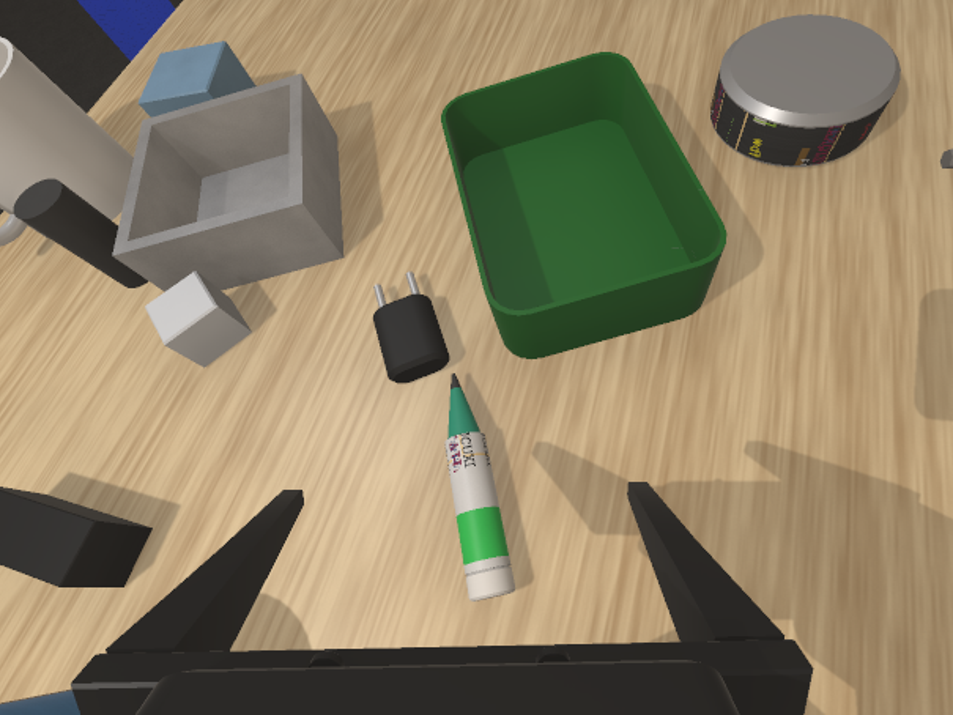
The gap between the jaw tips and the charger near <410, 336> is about 12.5 centimetres.
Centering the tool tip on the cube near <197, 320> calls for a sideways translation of 14.6 centimetres to the left.
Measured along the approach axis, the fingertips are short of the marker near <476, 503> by 6.1 centimetres.
